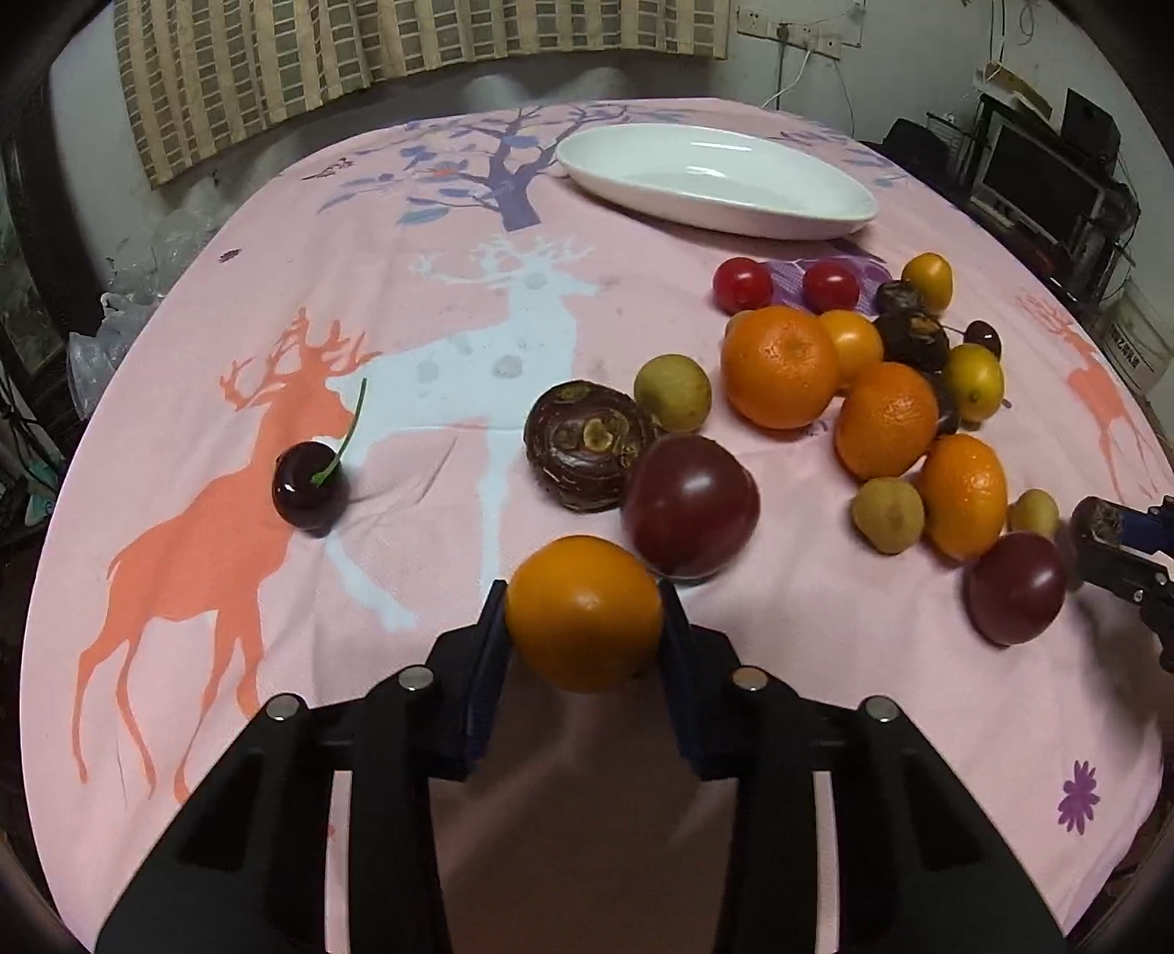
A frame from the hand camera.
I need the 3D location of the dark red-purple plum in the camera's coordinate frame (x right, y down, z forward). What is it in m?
(0.027, 0.005, 0.110)

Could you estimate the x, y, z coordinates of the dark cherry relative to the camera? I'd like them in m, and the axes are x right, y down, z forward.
(-0.087, 0.001, 0.127)

